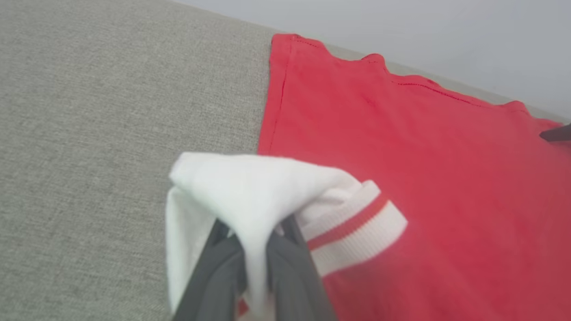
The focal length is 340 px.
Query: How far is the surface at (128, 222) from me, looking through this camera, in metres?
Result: It's 0.155 metres away.
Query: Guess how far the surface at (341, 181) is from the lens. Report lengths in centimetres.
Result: 11.1 centimetres, roughly.
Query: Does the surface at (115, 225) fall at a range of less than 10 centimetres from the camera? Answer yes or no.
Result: no
